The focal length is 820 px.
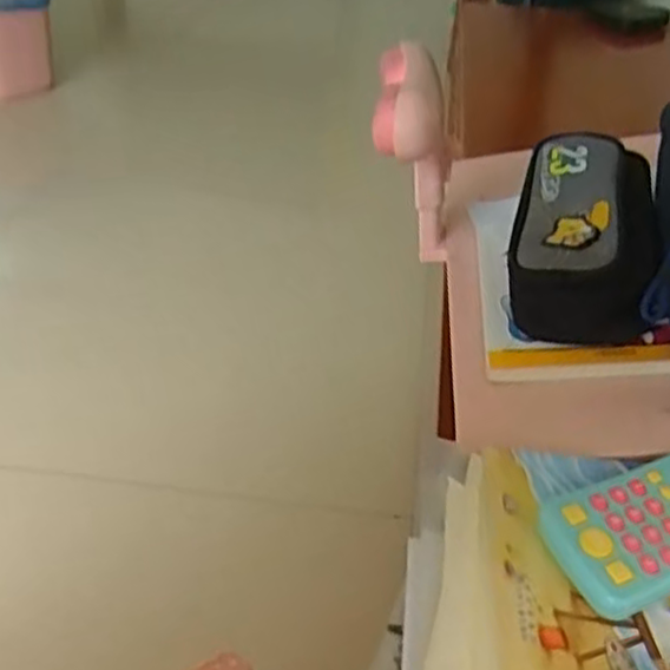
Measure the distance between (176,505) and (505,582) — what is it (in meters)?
0.703

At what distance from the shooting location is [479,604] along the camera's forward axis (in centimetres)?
40.3

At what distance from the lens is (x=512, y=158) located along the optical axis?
0.850 meters

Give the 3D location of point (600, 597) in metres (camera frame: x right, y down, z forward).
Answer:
(0.131, 0.129, 0.403)

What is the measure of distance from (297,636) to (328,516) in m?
0.145

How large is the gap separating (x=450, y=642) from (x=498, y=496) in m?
0.103

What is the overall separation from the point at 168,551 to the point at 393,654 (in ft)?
2.302

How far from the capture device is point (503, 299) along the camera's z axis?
0.622 metres

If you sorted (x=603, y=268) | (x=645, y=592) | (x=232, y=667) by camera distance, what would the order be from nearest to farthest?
(x=232, y=667) → (x=645, y=592) → (x=603, y=268)

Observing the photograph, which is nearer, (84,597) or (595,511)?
(595,511)

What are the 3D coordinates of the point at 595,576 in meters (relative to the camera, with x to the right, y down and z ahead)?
(0.129, 0.120, 0.407)

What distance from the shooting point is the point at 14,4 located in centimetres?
170.2

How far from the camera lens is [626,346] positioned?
0.556 meters

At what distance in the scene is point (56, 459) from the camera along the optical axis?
108.6cm

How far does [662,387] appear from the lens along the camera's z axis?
52.1 centimetres

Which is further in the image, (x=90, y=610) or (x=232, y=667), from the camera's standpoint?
(x=90, y=610)

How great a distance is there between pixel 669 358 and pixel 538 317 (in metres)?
0.089

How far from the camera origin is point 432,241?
71.4 centimetres

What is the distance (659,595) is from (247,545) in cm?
70.5

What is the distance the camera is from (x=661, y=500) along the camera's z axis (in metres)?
0.441

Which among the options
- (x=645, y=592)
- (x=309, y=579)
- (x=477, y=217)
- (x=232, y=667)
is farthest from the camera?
(x=309, y=579)

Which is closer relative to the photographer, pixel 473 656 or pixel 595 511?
pixel 473 656

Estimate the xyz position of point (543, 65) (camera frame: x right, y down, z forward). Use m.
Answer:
(0.388, -0.502, 1.494)
